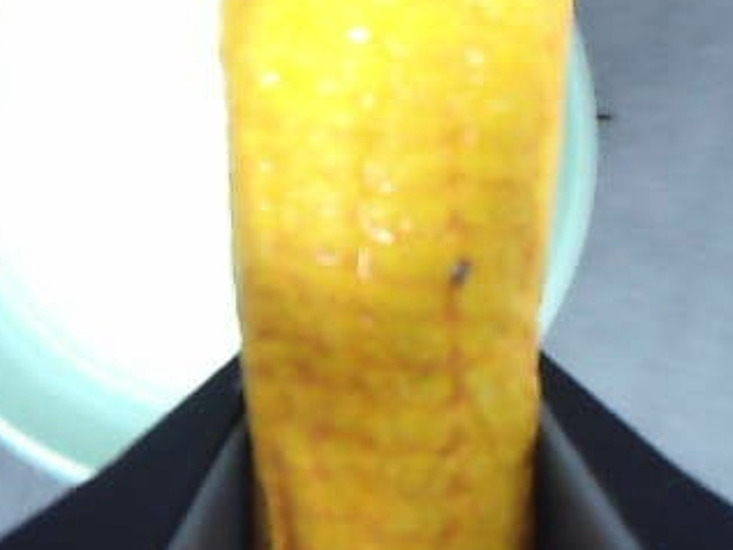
Judging from the image, how far is the corn seen at (398, 197) from the pale green plate seen at (5, 197)? Give it in centimeters. Answer: 23.3 cm.
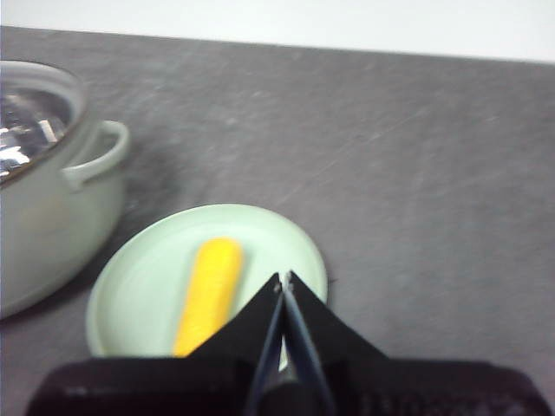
Judging from the image, how far is the spot at pixel (500, 44) from the corn seen at (210, 290)? Give it in centimeters. Answer: 68.3 cm.
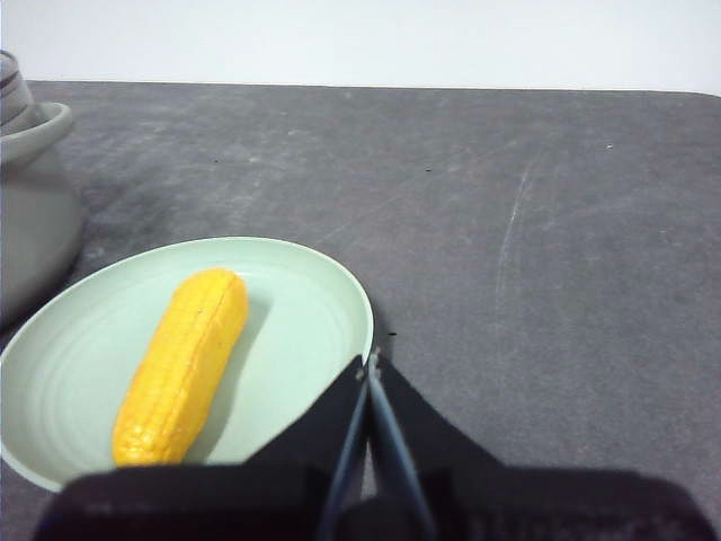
Judging from the image, how far is the plate seen at (305, 306) from the corn seen at (186, 361)? Give it in centimeters. Answer: 9.7 cm.
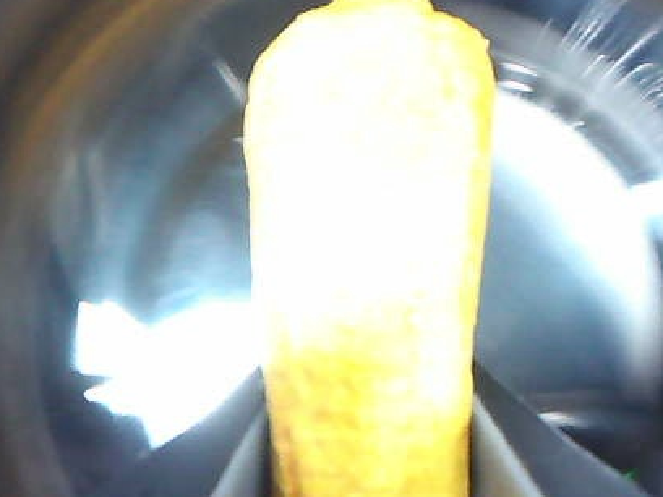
Judging from the image, how far is the spot at pixel (506, 167) from the yellow corn seen at (370, 219)? Give it in centimeters. Answer: 13.0 cm.
